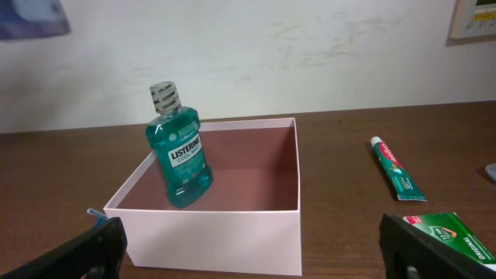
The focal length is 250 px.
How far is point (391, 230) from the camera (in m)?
0.087
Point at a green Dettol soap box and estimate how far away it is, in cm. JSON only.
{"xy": [442, 225], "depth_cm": 25.5}
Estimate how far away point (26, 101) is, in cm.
70.6
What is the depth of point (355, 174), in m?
0.386
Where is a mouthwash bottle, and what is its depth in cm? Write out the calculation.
Position in the image: (173, 135)
Opposite edges: (155, 150), (199, 135)
Apparent size = √((199 − 155)² + (150 − 135)²) = 46 px
Physical size ≈ 6.2 cm
Distance = focal length × physical size / apparent size = 250 × 6.2 / 46 = 33.7 cm
